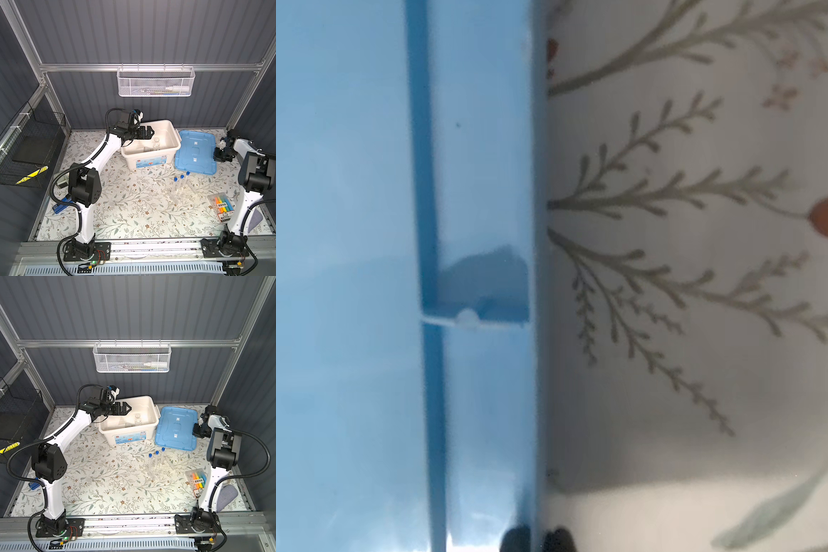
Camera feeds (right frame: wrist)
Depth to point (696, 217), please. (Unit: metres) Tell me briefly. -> Somewhere near 0.09 meters.
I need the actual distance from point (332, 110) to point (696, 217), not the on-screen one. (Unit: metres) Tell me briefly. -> It comes to 0.07 meters.
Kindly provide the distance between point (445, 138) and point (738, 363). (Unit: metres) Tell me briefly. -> Best guess: 0.07 meters.
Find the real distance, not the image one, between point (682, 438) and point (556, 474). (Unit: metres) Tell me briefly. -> Straight line: 0.03 meters.
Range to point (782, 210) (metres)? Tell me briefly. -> I'd estimate 0.09 meters.
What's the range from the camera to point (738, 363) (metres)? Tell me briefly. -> Point (738, 363) sits about 0.09 meters away.
